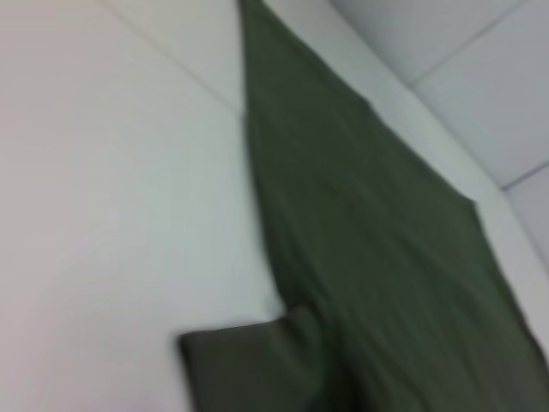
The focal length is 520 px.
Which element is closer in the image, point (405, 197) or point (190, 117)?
point (190, 117)

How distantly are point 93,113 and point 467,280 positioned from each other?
469mm

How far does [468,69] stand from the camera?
102.6 cm

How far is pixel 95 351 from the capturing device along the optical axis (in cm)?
19.3

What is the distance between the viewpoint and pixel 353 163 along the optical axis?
1.728 feet

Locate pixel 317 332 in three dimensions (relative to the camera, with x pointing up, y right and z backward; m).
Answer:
(-0.068, 0.027, -0.288)

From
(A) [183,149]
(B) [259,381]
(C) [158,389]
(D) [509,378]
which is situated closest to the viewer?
(C) [158,389]

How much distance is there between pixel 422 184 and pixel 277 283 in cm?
42.7

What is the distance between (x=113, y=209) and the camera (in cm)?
24.0

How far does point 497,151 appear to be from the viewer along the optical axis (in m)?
1.15

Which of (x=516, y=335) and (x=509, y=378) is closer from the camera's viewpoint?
(x=509, y=378)

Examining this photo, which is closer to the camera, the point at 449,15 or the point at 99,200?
the point at 99,200

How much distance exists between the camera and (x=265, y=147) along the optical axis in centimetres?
39.8

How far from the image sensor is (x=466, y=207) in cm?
78.3

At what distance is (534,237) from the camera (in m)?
1.12

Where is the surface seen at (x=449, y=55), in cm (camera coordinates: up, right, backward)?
(29.3, 34.4, -100.5)

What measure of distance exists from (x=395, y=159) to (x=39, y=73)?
0.48 metres

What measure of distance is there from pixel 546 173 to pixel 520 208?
0.307 feet

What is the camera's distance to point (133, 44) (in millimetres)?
336

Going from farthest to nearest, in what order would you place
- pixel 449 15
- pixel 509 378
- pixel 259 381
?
pixel 449 15 > pixel 509 378 > pixel 259 381

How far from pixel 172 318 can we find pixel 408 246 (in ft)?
1.09

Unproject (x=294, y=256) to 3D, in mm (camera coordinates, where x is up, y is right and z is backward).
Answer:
(-29, 16, -325)
